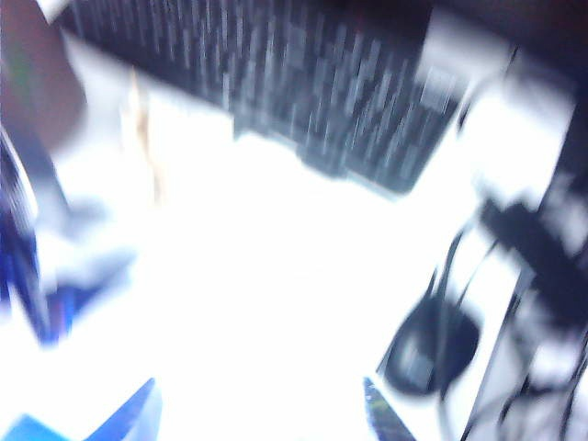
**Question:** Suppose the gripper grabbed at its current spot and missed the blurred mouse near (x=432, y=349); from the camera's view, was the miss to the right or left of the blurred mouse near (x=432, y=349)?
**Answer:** left

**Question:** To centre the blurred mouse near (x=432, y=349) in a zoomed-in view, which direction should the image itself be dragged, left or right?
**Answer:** left

